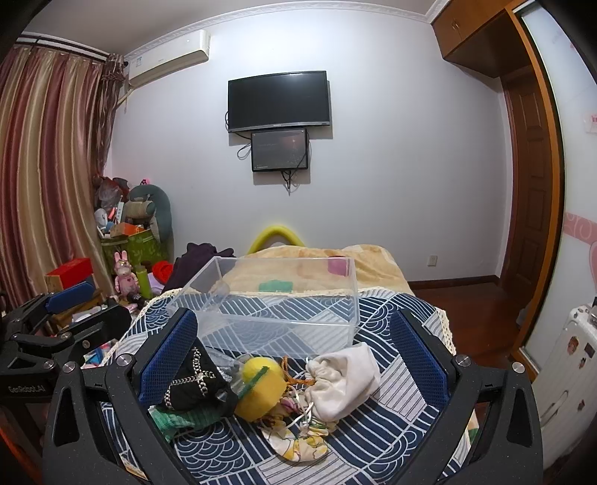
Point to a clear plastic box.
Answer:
[276,299]

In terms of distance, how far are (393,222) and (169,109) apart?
2062 mm

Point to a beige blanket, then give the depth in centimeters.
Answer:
(373, 261), 88.3 centimeters

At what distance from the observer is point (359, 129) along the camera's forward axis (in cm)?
145.7

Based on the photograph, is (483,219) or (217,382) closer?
(217,382)

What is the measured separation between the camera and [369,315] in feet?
1.076

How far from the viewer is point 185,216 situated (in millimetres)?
1766

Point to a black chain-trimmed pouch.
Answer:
(190, 384)

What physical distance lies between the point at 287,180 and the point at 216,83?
3.322ft

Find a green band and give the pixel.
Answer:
(253, 383)

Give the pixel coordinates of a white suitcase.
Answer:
[567, 373]

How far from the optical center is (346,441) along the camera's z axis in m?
0.168

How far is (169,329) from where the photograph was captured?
8.5cm

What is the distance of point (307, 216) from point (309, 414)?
155.2 centimetres

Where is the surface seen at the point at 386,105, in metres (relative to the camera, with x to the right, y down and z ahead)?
(0.701, -1.063, 1.375)

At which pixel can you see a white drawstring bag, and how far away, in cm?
(343, 381), 20.3 cm

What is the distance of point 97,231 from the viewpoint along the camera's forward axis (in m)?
1.364

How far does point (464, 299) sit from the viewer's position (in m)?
1.538

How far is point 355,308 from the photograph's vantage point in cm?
26.0

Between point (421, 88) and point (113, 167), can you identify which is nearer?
point (421, 88)

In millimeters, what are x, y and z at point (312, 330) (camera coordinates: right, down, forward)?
(23, 93, 248)

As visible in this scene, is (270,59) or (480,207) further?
(480,207)

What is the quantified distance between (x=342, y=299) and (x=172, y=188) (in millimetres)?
1797
